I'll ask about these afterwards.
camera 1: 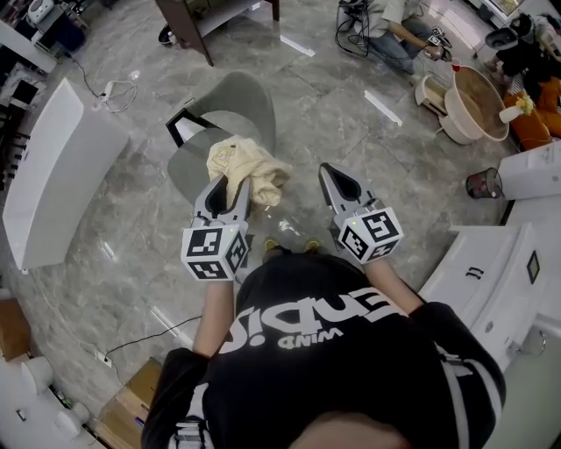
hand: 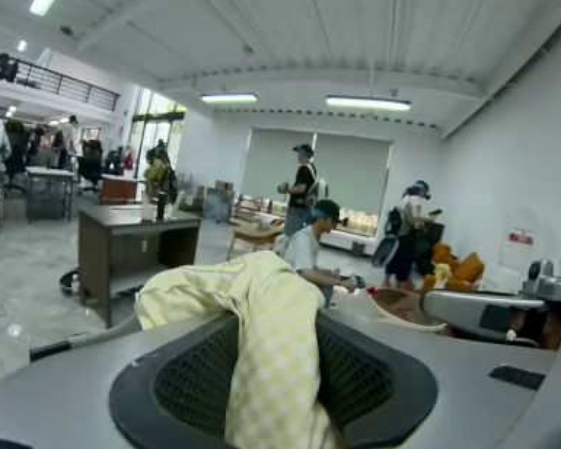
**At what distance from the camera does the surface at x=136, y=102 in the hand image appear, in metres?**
4.06 meters

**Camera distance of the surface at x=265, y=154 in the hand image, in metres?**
4.85 meters

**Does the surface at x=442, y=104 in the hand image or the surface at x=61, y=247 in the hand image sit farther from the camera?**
the surface at x=442, y=104 in the hand image

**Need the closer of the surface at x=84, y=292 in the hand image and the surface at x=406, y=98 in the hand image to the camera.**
the surface at x=84, y=292 in the hand image

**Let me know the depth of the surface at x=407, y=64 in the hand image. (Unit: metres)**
2.06 meters

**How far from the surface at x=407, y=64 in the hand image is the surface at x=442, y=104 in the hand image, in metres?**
1.20 meters

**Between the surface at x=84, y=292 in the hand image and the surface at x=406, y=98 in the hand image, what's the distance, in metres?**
4.48 meters

